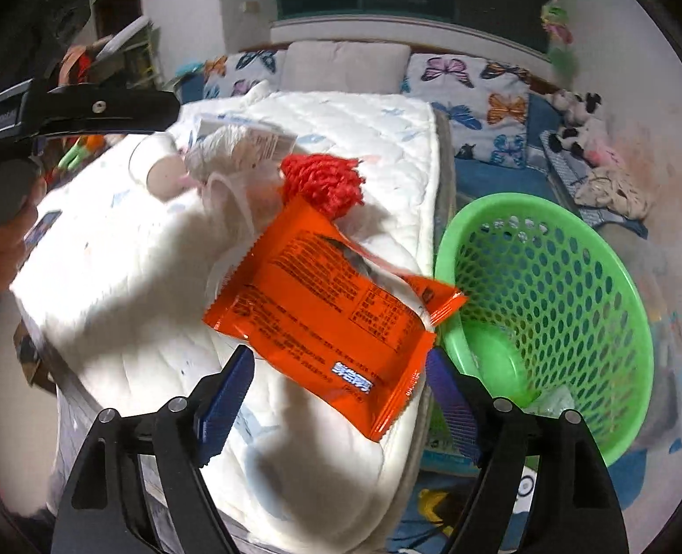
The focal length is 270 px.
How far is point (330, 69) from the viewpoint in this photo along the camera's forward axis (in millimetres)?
932

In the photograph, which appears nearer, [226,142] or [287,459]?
[287,459]

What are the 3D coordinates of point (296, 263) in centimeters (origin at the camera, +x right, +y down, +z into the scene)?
(-2.1, -0.7, 12.8)

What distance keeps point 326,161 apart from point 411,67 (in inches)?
42.90

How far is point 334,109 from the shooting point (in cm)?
42.2

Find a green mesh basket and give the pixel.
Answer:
[558,276]

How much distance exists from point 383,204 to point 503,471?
21.6 cm

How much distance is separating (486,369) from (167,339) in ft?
1.342

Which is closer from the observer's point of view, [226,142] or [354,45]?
[226,142]

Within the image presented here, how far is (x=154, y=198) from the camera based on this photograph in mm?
264

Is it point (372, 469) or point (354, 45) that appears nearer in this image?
point (372, 469)

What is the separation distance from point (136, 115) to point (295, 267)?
10.3 cm

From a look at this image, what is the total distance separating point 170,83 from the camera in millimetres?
1241

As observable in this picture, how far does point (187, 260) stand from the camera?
195 mm

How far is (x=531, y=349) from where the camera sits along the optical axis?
0.331 meters

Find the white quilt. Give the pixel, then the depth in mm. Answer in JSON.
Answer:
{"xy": [140, 280], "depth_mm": 183}

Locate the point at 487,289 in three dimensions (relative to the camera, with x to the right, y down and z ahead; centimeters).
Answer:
(19.9, 1.7, 32.9)

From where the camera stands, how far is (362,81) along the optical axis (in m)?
0.924

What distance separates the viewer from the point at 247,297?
0.380 feet

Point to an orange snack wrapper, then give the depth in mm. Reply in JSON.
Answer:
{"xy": [333, 302], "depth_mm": 123}
